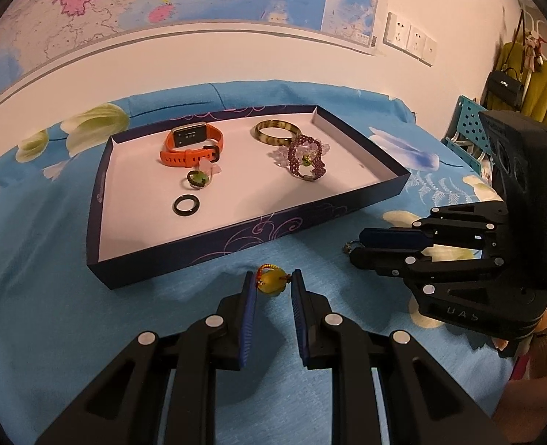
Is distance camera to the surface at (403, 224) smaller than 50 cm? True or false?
True.
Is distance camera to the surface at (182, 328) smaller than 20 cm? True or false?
True.
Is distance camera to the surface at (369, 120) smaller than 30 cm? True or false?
False.
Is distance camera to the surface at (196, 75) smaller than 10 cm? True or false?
False.
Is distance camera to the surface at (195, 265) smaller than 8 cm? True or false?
False.
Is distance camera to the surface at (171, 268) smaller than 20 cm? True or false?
True.
